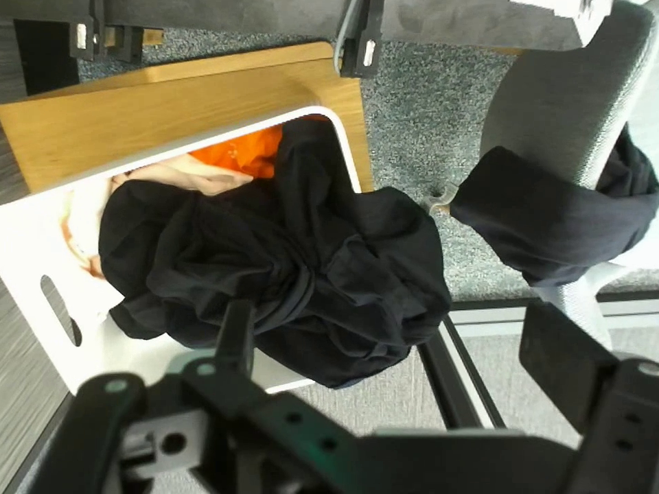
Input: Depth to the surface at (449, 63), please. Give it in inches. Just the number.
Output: 49.2
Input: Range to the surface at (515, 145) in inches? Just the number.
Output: 26.6
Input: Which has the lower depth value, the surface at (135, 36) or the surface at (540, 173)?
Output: surface at (135, 36)
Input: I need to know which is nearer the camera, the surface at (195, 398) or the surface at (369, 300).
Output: surface at (195, 398)
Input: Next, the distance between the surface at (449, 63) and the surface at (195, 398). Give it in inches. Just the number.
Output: 50.4
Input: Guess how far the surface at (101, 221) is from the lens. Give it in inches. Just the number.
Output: 21.9
